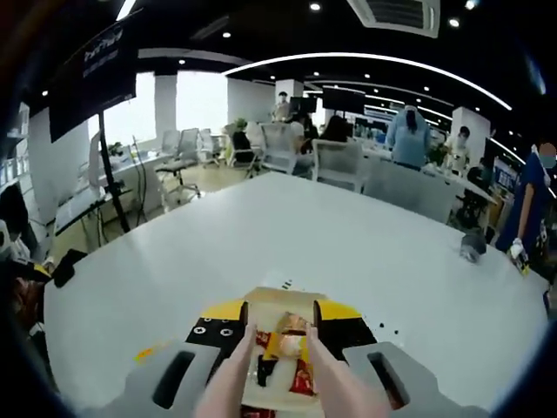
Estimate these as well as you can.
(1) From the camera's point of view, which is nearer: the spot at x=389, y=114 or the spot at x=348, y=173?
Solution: It looks like the spot at x=348, y=173 is nearer.
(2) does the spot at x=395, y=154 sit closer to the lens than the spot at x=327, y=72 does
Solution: yep
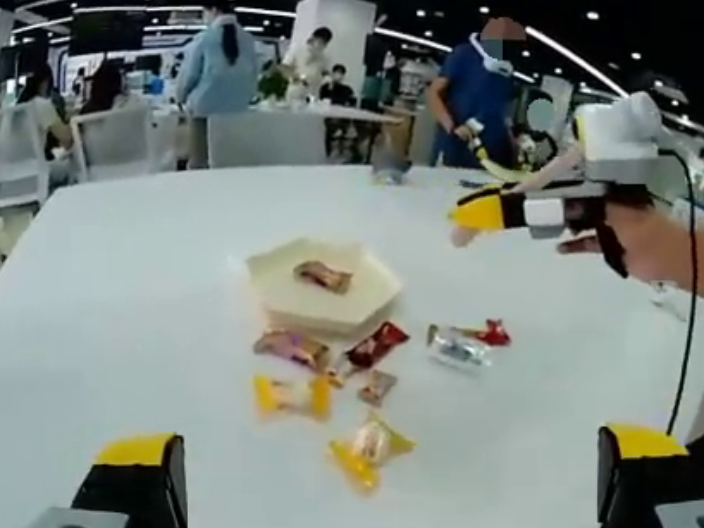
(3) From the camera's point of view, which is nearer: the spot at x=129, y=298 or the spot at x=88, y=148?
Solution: It looks like the spot at x=129, y=298 is nearer.
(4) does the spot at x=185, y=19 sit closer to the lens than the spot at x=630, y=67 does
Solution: nope
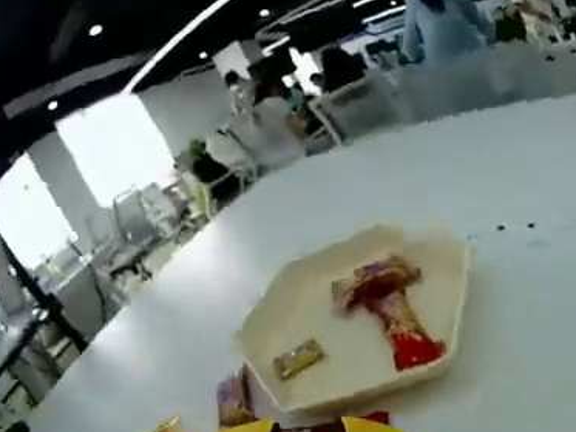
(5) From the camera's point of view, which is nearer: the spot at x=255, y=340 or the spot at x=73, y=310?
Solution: It looks like the spot at x=255, y=340 is nearer.
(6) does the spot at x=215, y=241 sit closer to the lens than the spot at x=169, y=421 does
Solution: nope
